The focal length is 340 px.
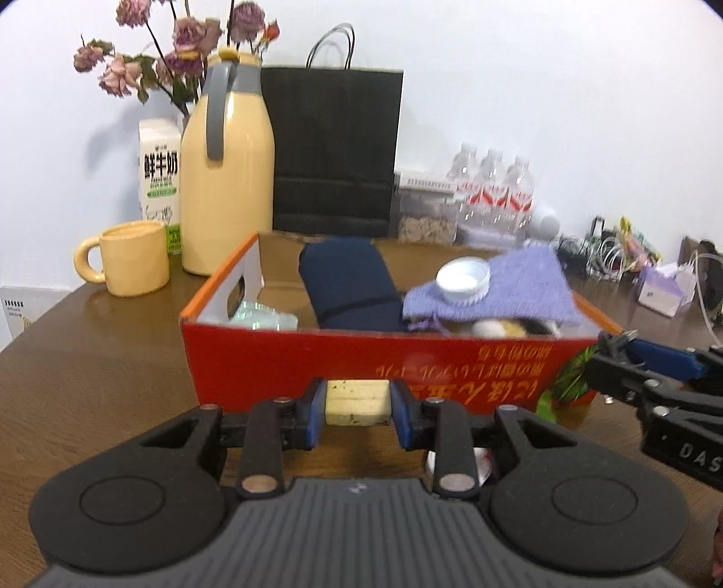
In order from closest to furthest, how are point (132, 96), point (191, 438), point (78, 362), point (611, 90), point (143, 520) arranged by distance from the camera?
point (143, 520)
point (191, 438)
point (78, 362)
point (132, 96)
point (611, 90)

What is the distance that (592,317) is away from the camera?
0.823ft

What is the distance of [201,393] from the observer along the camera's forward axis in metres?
0.197

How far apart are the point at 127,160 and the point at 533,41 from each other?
3.097 ft

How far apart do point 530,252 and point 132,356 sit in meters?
0.369

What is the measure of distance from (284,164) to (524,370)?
0.478 meters

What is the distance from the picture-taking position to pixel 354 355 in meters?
0.189

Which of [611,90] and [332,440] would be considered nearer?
[332,440]

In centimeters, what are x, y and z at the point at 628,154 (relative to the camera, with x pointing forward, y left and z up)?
(62.4, -72.1, 39.5)

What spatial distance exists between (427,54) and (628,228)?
668 mm

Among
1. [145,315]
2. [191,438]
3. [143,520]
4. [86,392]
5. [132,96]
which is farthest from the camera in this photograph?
[132,96]

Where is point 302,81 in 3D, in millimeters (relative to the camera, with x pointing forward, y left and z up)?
(466, 94, 364)

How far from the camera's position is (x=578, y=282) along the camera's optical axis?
0.582 metres

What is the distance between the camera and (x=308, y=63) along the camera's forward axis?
1.715 feet

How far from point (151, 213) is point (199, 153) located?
6.78 inches

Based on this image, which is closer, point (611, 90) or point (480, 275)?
point (480, 275)

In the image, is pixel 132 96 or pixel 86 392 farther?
pixel 132 96

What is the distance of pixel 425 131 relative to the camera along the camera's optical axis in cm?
60.4

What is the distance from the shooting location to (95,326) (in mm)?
279

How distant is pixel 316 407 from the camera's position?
0.374 feet

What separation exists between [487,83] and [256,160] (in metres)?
0.512

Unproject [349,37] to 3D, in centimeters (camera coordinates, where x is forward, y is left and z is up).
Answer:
(50.9, 1.8, 51.5)

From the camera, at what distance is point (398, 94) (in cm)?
46.7
